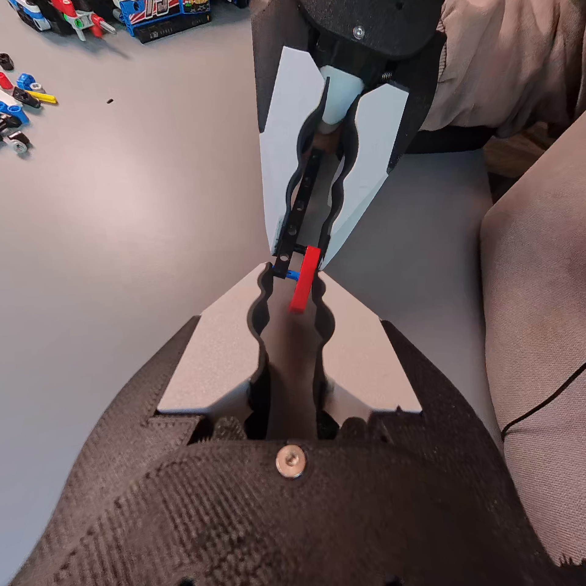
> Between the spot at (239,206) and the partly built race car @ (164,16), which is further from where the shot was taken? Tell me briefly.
the partly built race car @ (164,16)
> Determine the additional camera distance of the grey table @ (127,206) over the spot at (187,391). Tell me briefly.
4.1 in farther.
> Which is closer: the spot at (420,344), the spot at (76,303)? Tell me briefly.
Should be the spot at (76,303).
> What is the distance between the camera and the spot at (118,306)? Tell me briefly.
Roughly 5.7 in from the viewpoint.
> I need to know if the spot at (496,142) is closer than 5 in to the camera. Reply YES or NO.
NO
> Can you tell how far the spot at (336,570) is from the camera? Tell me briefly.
The camera is 1.5 in from the spot at (336,570).
